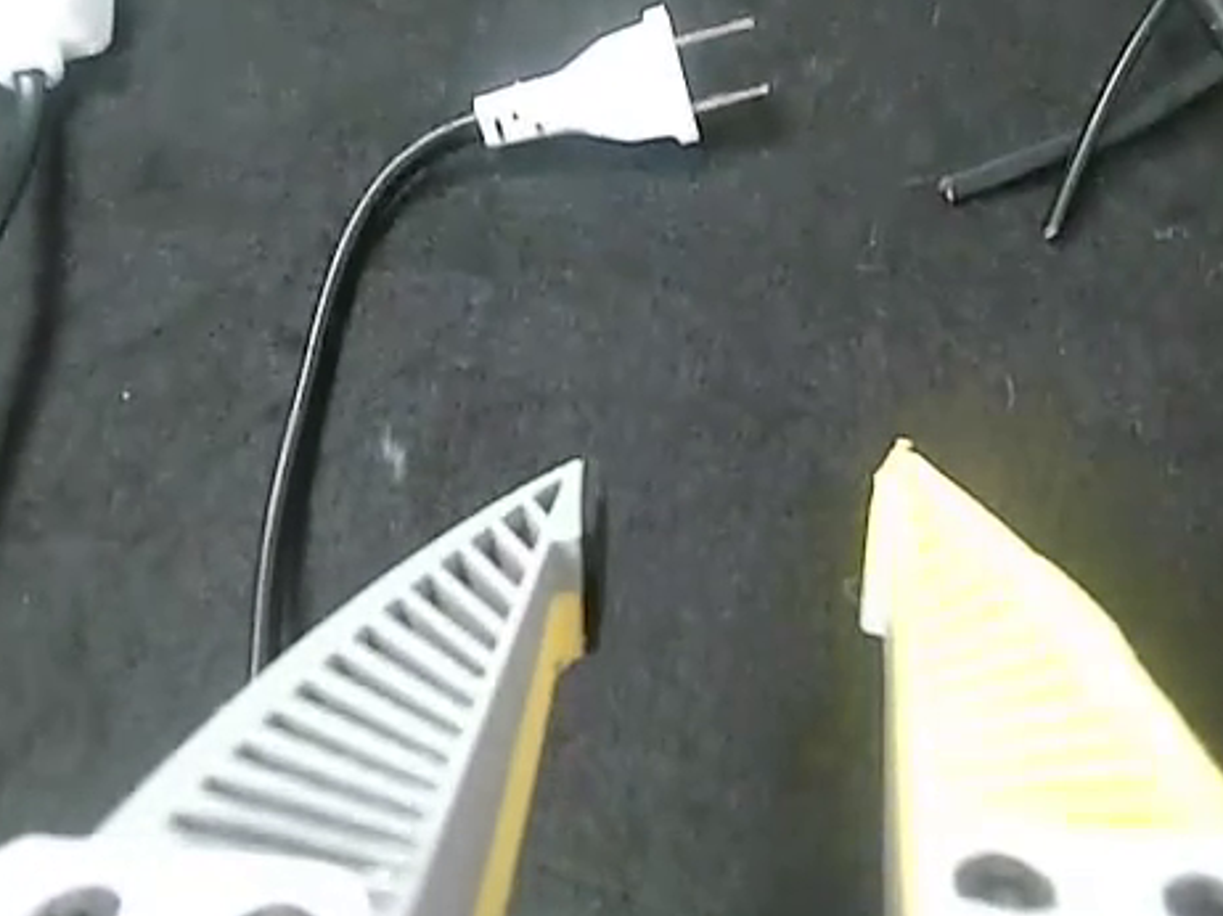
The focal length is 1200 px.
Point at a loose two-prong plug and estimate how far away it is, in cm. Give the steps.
Pixel: (610, 101)
Edge pixels: (619, 28), (621, 142)
Span in the image = √((621 − 619)² + (142 − 28)²) = 114 px
Actual span ≈ 2.0 cm
Depth = focal length × actual span / span in the image = 1200 × 2.0 / 114 = 21.1 cm
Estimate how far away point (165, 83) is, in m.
0.23
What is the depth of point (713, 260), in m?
0.21
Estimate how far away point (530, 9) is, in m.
0.24
